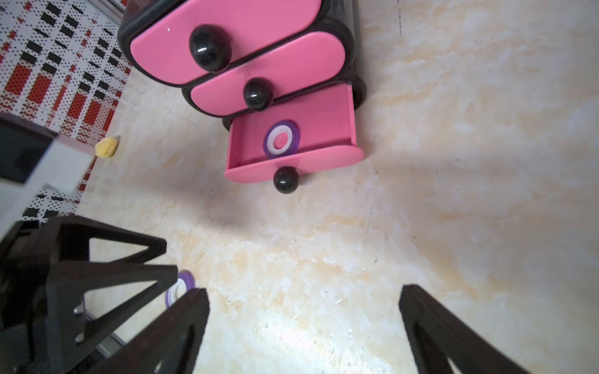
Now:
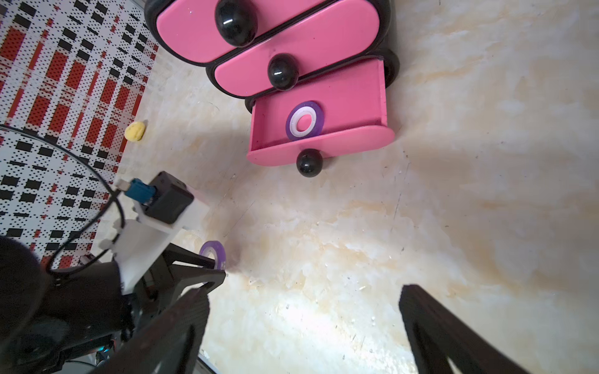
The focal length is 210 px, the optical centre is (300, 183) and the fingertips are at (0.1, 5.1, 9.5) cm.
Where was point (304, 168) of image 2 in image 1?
[281, 185]
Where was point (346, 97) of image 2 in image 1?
[319, 118]
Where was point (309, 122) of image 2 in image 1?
[285, 140]
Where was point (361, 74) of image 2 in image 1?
[332, 97]
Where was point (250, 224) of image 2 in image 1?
[228, 242]
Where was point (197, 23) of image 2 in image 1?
[172, 49]
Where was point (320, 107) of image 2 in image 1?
[296, 126]
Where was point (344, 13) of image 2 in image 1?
[313, 44]
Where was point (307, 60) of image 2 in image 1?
[281, 83]
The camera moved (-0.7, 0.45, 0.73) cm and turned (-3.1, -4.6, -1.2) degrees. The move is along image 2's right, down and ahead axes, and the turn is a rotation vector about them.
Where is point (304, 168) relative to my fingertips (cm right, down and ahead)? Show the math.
In image 1: (281, 185)
Lens distortion: small
With the camera's turn undone = (281, 185) rotated by (3.1, 4.6, 1.2) degrees = (298, 173)
Disparity in x = 298 - 304 = -6 px, too small to triangulate
Depth by eye: about 23.8 cm
Right of the camera = (x - centre x) * depth / focal length = (304 - 300) * 23.8 / 210 = 0.5 cm
Down from the camera = (y - centre y) * depth / focal length = (168 - 183) * 23.8 / 210 = -1.7 cm
From the fingertips = (right, down, depth) - fingertips = (0.5, -1.7, 23.8) - (0.1, 5.1, 9.5) = (0.4, -6.8, 14.3) cm
Would closing now pinch that exact spot? no
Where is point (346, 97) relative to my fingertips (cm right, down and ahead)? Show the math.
In image 1: (319, 118)
Lens distortion: small
With the camera's turn undone = (319, 118) rotated by (3.1, 4.6, 1.2) degrees = (338, 105)
Disparity in x = 338 - 346 = -8 px, too small to triangulate
Depth by eye: about 25.5 cm
Right of the camera: about 5.6 cm
Down from the camera: about -9.8 cm
From the fingertips = (right, down, depth) - fingertips = (5.6, -9.8, 25.5) - (0.1, 5.1, 9.5) = (5.5, -14.9, 16.0) cm
Would closing now pinch that exact spot? no
